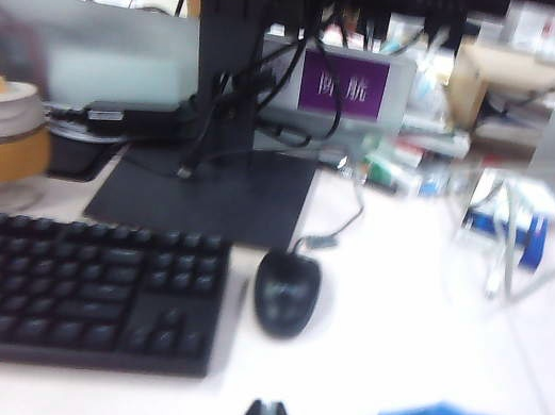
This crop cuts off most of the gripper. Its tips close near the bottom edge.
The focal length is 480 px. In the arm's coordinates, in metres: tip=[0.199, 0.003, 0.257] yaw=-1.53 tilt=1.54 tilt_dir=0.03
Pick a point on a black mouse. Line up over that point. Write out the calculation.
Black mouse: pixel (288, 277)
Going straight down, the gripper lands: below the image
Error right in the image: about 0.007 m
Error up in the image: about 0.287 m
Image right, in the arm's axes = (cos(yaw), sin(yaw)) = (cos(-1.53), sin(-1.53)) = (0.041, -0.999)
Image up, in the arm's axes = (-sin(yaw), cos(yaw)) = (0.999, 0.041)
Move = error right * image right + error up * image up = 0.007 * (0.041, -0.999) + 0.287 * (0.999, 0.041) = (0.287, 0.005) m
New position = tip + move = (0.199, 0.003) + (0.287, 0.005) = (0.486, 0.008) m
Length of the move = sqrt(0.287^2 + 0.005^2) = 0.287 m
Lined up already (within 0.02 m)? 0.287 >= 0.02, so no
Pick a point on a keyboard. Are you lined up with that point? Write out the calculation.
Keyboard: pixel (77, 295)
Going straight down, the gripper lands: below the image
Error right in the image: about -0.159 m
Error up in the image: about 0.235 m
Image right, in the arm's axes = (cos(yaw), sin(yaw)) = (cos(-1.53), sin(-1.53)) = (0.041, -0.999)
Image up, in the arm's axes = (-sin(yaw), cos(yaw)) = (0.999, 0.041)
Move = error right * image right + error up * image up = -0.159 * (0.041, -0.999) + 0.235 * (0.999, 0.041) = (0.228, 0.168) m
New position = tip + move = (0.199, 0.003) + (0.228, 0.168) = (0.427, 0.171) m
Length of the move = sqrt(0.228^2 + 0.168^2) = 0.283 m
Lined up (within 0.02 m)? 0.283 >= 0.02, so no
